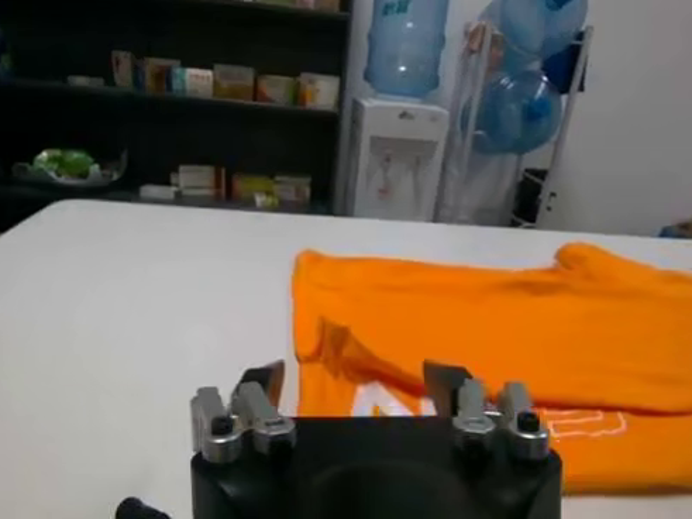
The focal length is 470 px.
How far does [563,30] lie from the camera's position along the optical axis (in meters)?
1.450

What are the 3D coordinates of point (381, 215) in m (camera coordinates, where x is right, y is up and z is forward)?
(0.125, 0.159, 1.681)

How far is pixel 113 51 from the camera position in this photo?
66.34 inches

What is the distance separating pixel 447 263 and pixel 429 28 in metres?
1.241

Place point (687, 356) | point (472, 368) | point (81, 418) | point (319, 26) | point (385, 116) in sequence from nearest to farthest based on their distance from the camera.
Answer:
point (81, 418) < point (472, 368) < point (687, 356) < point (385, 116) < point (319, 26)

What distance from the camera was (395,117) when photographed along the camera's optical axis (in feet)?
5.008

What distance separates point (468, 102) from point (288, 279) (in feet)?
4.631

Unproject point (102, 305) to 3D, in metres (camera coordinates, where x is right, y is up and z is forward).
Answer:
(-0.206, -0.039, 0.385)

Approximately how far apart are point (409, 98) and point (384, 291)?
130.4 centimetres

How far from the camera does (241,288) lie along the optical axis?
17.19 inches

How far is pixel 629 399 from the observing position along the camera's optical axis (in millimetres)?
335

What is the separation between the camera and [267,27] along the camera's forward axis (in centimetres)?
174.7

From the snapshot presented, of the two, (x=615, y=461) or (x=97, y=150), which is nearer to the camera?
(x=615, y=461)

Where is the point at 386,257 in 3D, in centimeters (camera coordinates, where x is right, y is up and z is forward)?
(4.4, 0.2, 51.3)

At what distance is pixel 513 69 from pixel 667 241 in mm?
1111

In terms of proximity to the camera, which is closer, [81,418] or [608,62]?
[81,418]

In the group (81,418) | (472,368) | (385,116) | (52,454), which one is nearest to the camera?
(52,454)

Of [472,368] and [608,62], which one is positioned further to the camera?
[608,62]

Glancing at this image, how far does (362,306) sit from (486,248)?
25.4cm

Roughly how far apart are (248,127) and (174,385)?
66.50 inches

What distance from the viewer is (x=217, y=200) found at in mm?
1763

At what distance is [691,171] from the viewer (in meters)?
2.078

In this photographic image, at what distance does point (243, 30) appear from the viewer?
174.5 centimetres
